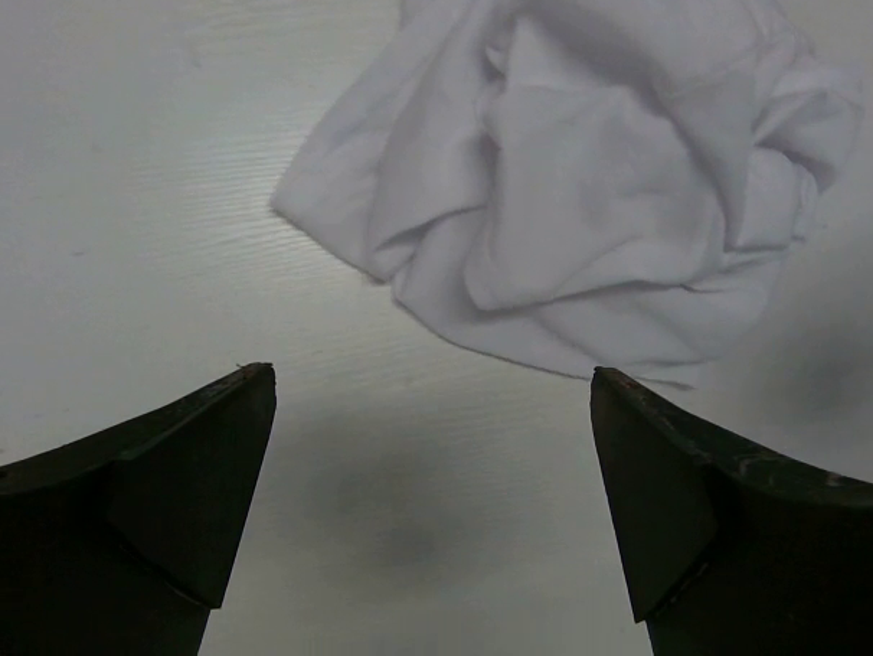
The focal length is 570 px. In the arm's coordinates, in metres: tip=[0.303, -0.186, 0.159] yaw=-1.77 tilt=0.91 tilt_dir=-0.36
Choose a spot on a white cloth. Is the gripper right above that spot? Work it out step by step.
White cloth: at (584, 154)
Where the gripper would land: (384, 350)
Offset right in the picture: about 0.071 m
Offset up in the picture: about 0.081 m
Picture right, in the arm's axes = (cos(yaw), sin(yaw)) = (cos(-1.77), sin(-1.77)) = (-0.198, -0.980)
Picture up, in the arm's axes = (-sin(yaw), cos(yaw)) = (0.980, -0.198)
Move = offset right * picture right + offset up * picture up = 0.071 * (-0.198, -0.980) + 0.081 * (0.980, -0.198) = (0.065, -0.086) m
Target = tip + move = (0.303, -0.186) + (0.065, -0.086) = (0.368, -0.272) m
Length of the move = sqrt(0.065^2 + (-0.086)^2) = 0.108 m
Lined up (within 0.02 m)? 0.108 >= 0.02, so no
